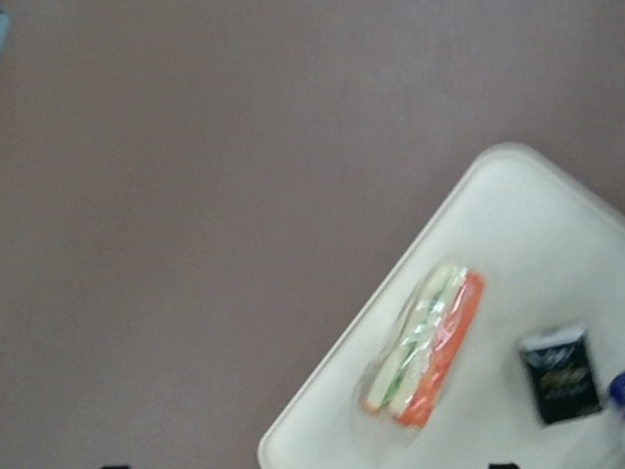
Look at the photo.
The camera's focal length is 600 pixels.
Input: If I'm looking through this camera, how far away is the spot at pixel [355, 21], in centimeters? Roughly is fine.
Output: It's 49 centimeters away.
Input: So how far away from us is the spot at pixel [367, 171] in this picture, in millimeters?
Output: The camera is 509 millimeters from the spot at pixel [367, 171].
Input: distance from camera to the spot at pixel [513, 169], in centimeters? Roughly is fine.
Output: Its depth is about 48 centimeters.
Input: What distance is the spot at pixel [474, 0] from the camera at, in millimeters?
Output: Depth: 468 millimeters.
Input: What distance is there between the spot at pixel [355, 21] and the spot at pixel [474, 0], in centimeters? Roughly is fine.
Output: ~9 centimeters
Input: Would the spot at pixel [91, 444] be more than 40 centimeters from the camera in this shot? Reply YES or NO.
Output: YES
